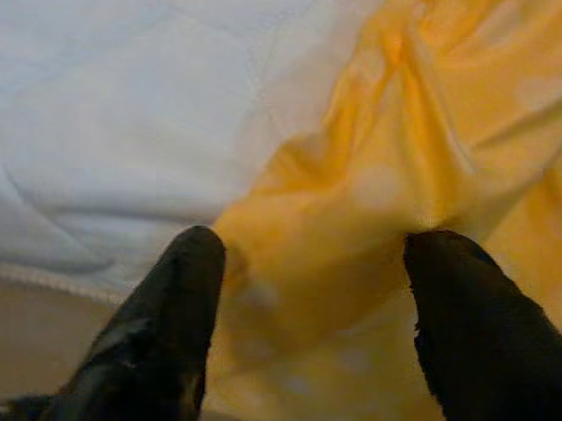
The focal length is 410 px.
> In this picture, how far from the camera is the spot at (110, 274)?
Close to 15.4cm.
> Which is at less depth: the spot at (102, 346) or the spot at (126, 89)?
Closer: the spot at (102, 346)
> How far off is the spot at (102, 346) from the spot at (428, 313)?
Straight line: 6.1cm.
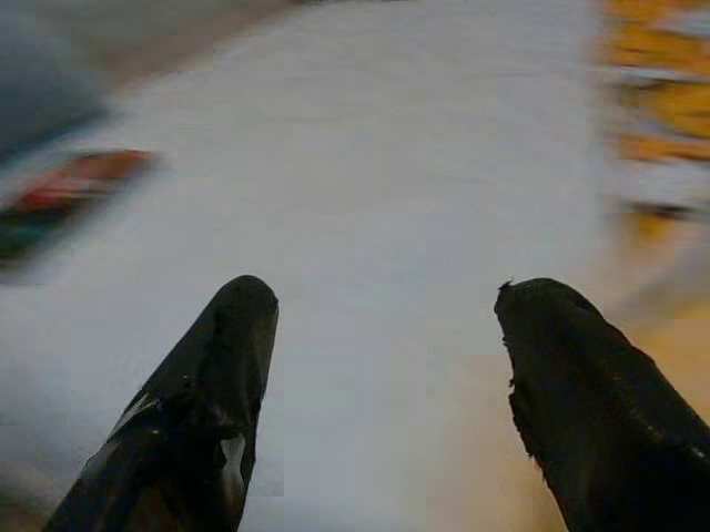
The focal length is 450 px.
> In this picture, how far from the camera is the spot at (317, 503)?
Close to 22.0cm.
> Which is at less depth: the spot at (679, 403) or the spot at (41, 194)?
Closer: the spot at (679, 403)
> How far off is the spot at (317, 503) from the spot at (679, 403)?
Straight line: 19.7cm.
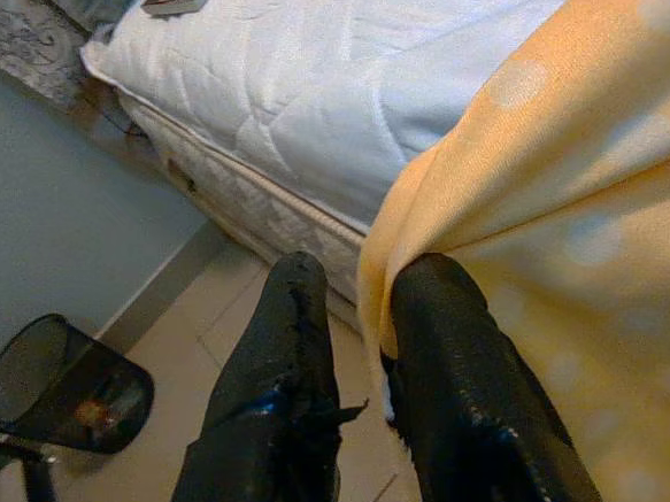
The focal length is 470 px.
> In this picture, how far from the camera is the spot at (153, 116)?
Close to 63.4cm.
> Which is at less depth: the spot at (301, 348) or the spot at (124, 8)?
Closer: the spot at (301, 348)
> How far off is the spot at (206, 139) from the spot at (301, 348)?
Straight line: 49.0cm.
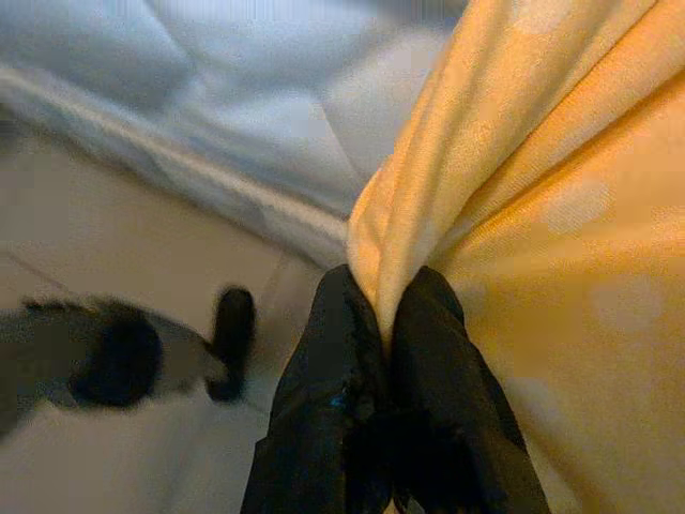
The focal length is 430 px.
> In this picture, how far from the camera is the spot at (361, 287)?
Close to 7.5cm.
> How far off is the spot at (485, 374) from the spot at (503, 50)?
Straight line: 5.1cm.
